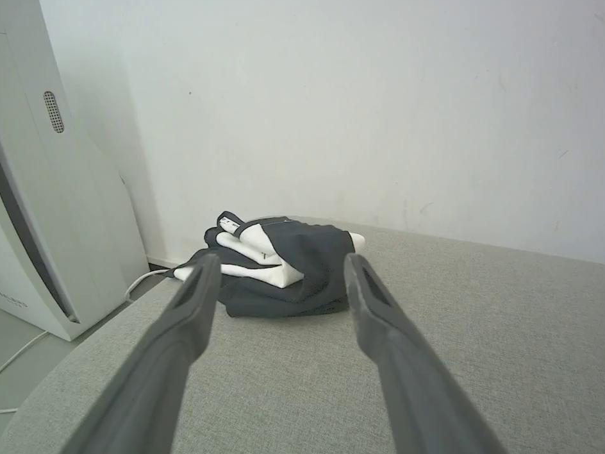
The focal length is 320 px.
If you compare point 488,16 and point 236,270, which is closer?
point 236,270

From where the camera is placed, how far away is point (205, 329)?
84 mm

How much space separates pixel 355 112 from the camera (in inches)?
24.88

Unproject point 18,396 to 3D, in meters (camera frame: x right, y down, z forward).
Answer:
(-0.644, 0.386, 0.687)

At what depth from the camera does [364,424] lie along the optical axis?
23.3 centimetres

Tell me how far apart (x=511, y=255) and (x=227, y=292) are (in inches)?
15.04

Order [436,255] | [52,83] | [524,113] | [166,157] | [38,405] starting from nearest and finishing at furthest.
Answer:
[38,405] → [436,255] → [524,113] → [52,83] → [166,157]

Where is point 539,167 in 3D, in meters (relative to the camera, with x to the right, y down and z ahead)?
(0.411, -0.104, 0.552)

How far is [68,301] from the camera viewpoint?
78.6 centimetres

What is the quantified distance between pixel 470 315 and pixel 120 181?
95.1 cm

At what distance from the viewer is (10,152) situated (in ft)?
1.929

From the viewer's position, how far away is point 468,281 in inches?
14.74

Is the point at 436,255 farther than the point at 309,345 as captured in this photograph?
Yes

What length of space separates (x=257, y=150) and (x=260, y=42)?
9.05 inches

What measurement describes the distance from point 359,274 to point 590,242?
2.267 ft

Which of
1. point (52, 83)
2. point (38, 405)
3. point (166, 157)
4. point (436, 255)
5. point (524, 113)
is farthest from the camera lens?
point (166, 157)

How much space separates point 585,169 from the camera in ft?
1.731

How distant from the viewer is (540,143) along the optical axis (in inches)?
21.12

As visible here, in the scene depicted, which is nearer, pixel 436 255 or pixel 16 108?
pixel 436 255

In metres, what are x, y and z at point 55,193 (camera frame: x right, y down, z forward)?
(-0.556, -0.074, 0.690)

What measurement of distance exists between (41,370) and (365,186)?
2.917 ft

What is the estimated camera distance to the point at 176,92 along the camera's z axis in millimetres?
768

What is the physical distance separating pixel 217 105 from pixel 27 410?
65.3cm
